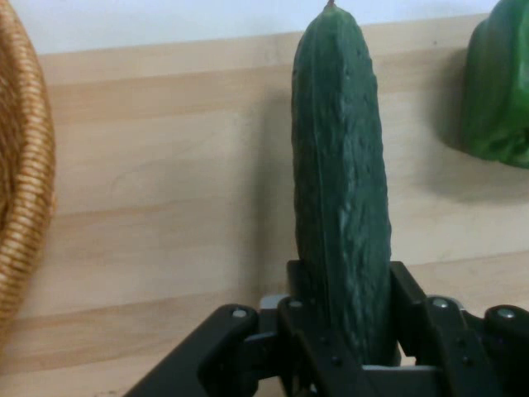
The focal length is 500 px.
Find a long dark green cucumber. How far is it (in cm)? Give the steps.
Location: (340, 190)
Edges: (294, 185), (386, 181)
Span in pixels = √((386 − 294)² + (185 − 181)²) = 92 px
True span ≈ 3.1 cm
Distance from the camera = focal length × true span ÷ span in pixels = 500 × 3.1 ÷ 92 = 16.8 cm
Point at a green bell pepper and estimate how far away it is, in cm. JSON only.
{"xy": [499, 83], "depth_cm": 22.9}
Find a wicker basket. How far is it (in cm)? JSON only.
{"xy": [21, 173], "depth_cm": 17.6}
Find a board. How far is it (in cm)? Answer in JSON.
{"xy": [165, 208], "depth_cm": 25.5}
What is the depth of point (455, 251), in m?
0.258
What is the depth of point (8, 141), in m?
0.236
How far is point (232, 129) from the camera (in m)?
0.270
